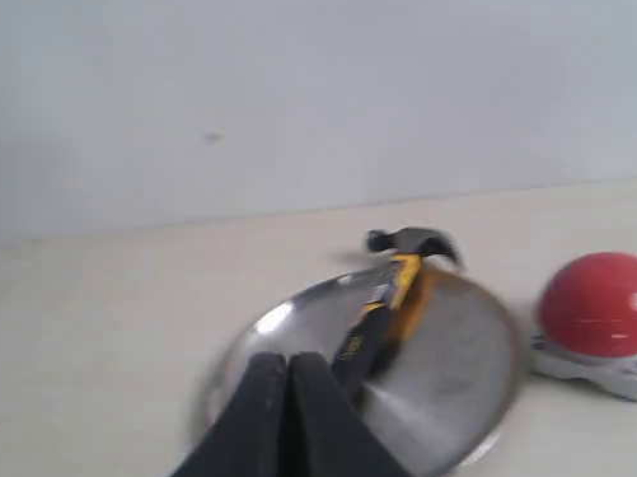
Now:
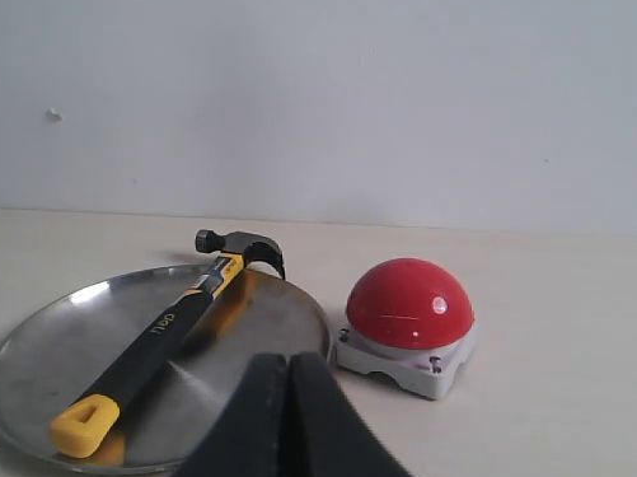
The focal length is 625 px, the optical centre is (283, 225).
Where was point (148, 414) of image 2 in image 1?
hidden
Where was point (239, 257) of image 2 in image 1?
[414, 258]
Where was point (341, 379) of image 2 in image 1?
[537, 384]
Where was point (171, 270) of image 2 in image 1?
[346, 278]
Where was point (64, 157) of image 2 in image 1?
[225, 174]
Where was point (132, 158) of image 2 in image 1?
[286, 165]
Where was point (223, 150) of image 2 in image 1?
[372, 142]
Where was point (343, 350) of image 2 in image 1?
[539, 357]
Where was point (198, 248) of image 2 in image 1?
[369, 249]
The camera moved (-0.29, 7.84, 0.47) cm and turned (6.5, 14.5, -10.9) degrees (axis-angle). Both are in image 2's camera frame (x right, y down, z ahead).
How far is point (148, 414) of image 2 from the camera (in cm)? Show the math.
In image 1: hidden, so can't triangulate
Estimated depth ≈ 44.5 cm
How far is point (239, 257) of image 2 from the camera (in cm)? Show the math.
In image 1: (414, 258)
Lens distortion: small
With the camera's turn undone = (414, 258) rotated by (-6.5, -14.5, 10.9) degrees = (240, 338)
Parallax in y = 338 - 257 = 81 px
Pixels from centre = 338 - 225 = 113 px
Depth = (focal length × move down - pixels from centre × move ahead) / parallax = (625 × 7.84 - 113 × 0.47) / 81 = (4900 - 53.11) / 81 = 4846.89 / 81 = 59.8 cm
